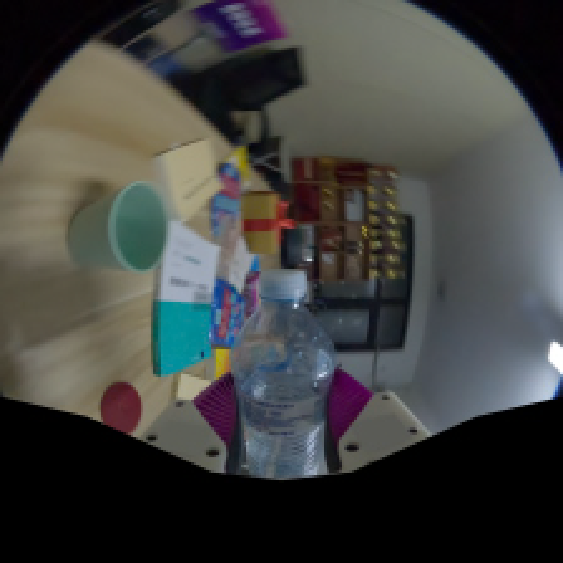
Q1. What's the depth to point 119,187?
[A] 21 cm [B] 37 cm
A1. A

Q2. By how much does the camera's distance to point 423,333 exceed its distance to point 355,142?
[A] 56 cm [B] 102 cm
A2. B

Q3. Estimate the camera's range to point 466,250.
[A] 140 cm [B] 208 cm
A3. B

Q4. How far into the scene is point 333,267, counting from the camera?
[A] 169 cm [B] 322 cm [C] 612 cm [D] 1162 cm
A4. B

